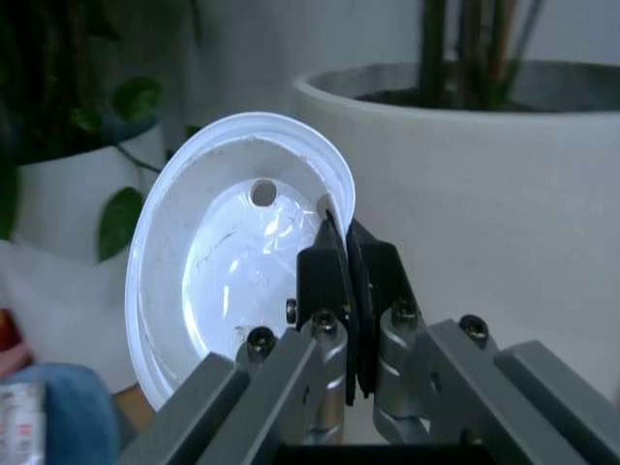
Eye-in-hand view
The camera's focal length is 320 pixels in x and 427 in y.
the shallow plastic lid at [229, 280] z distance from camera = 16.7 cm
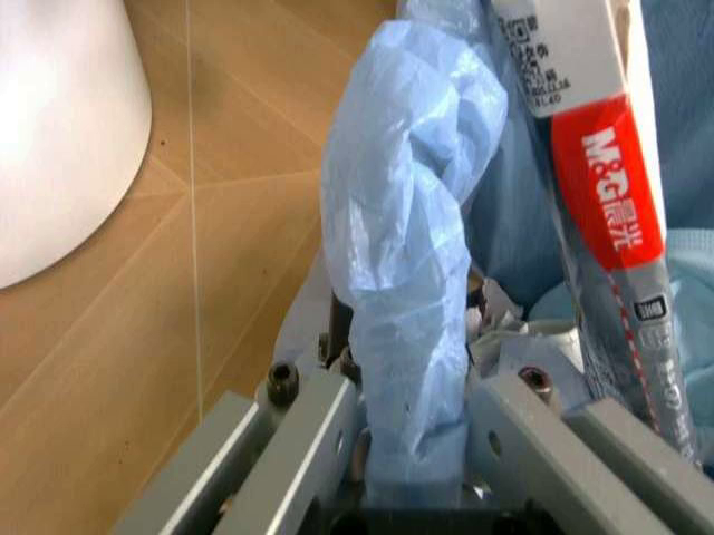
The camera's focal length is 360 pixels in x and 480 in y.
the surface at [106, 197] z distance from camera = 39.9 cm
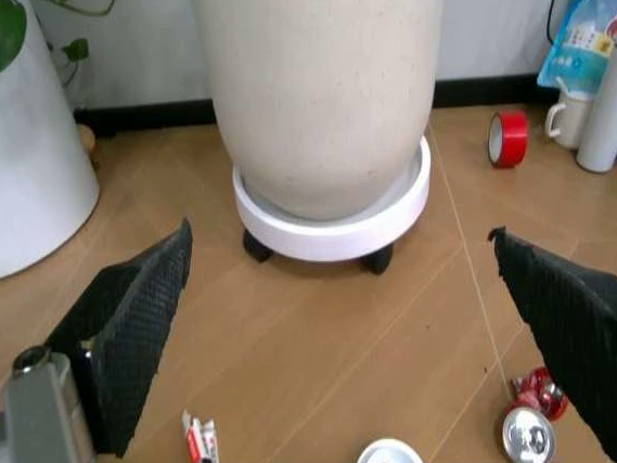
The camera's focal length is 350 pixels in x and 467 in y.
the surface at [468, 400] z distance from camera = 49.6 cm
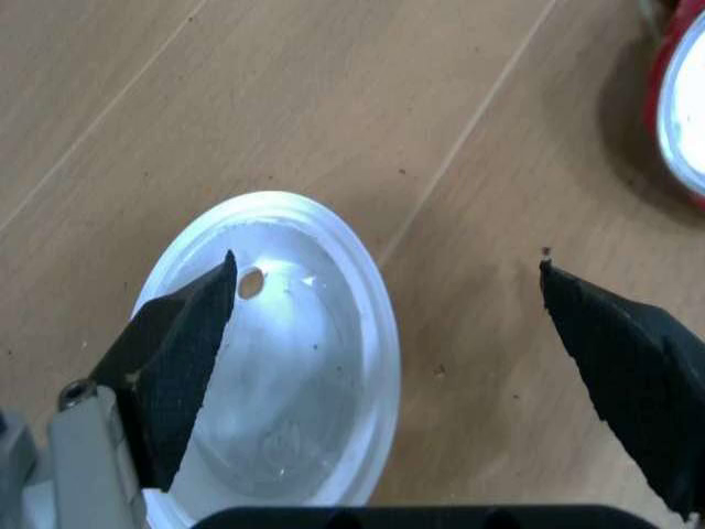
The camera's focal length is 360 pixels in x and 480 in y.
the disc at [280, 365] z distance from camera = 14.4 cm
